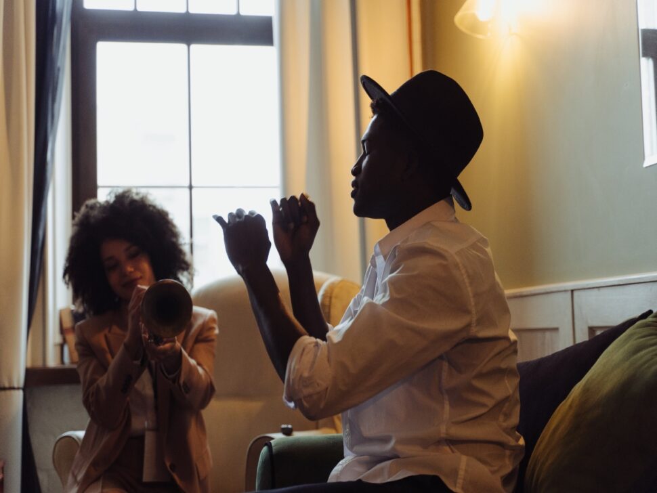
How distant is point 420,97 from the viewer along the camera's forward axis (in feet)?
4.61

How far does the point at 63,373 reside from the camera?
10.2ft

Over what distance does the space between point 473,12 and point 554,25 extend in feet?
1.42

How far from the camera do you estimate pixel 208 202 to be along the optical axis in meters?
3.62

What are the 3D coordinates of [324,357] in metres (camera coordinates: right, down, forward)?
(-0.01, 0.18, 1.24)

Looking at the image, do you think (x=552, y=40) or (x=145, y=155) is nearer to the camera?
(x=552, y=40)

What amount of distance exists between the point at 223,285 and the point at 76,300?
55 centimetres

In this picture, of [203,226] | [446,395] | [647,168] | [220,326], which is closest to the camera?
[446,395]

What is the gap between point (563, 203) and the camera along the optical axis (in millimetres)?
2248

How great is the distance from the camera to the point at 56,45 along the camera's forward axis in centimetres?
320

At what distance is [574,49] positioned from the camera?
2172mm

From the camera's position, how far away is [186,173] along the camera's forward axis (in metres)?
3.62

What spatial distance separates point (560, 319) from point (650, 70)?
0.77 meters

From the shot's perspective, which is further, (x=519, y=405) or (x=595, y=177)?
(x=595, y=177)

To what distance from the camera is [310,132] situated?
11.2 feet

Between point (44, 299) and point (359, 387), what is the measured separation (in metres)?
2.31

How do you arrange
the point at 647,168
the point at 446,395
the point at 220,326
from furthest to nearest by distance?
the point at 220,326 → the point at 647,168 → the point at 446,395

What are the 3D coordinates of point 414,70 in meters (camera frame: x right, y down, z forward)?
(0.38, -0.79, 3.44)

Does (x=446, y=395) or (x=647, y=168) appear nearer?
(x=446, y=395)

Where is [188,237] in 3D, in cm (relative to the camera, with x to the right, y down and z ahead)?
(-65, -4, 358)

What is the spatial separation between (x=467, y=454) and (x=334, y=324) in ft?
4.28

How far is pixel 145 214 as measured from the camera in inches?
102

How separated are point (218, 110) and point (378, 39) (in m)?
0.84
